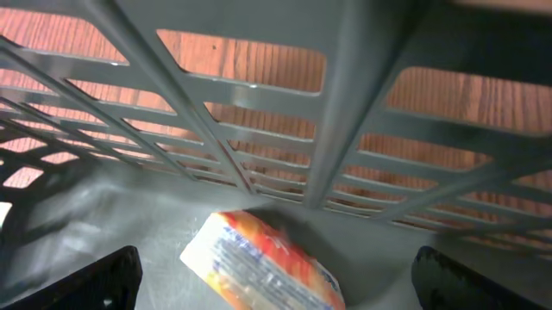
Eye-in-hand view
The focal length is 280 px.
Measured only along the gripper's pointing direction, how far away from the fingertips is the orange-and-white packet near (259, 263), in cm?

1.5 centimetres.

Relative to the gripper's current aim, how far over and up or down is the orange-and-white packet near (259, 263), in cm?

Left: 0.7 centimetres / down: 2.0 centimetres.

